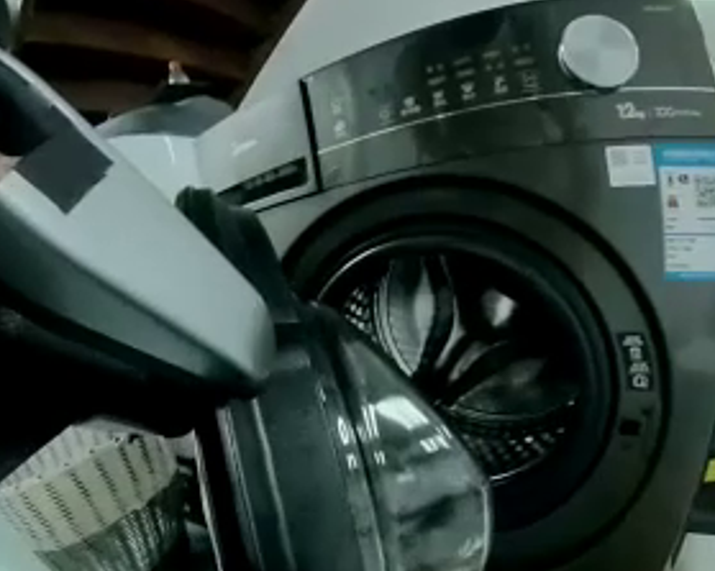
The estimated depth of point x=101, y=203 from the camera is 7 centimeters.
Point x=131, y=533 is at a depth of 51 centimeters.
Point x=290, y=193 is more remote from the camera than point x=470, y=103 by 10 centimeters.
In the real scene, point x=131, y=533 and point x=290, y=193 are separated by 63 centimeters, point to point.
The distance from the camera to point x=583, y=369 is 37 centimeters.
